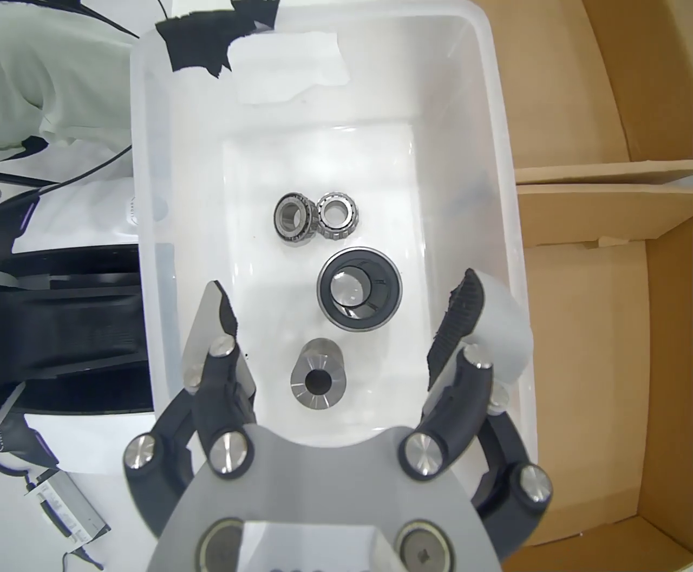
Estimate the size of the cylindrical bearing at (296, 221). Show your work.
Actual size ~ 3.8 cm
Opposite edges: (296, 193), (296, 243)
Size in the image = 243 - 193 = 50 px
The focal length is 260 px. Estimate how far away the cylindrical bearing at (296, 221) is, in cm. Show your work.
Depth = focal length * actual size / size in the image = 260 * 3.8 / 50 = 19.8 cm
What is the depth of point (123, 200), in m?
0.436
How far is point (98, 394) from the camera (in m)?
0.456
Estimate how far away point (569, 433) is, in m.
0.214
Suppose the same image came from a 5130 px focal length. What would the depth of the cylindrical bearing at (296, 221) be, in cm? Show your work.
Depth = focal length * actual size / size in the image = 5130 * 3.8 / 50 = 389.9 cm
